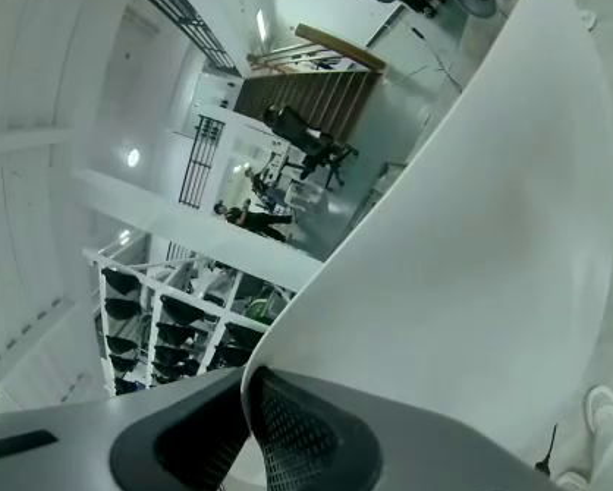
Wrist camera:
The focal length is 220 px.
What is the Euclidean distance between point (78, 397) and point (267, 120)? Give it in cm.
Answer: Approx. 494.6 centimeters.
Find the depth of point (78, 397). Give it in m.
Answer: Approx. 1.851 meters.
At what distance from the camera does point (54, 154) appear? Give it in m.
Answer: Approx. 0.991 meters.
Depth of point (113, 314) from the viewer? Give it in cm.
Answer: Approx. 102.0 centimeters.
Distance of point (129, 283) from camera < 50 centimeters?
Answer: No.
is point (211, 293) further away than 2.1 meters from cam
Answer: No.
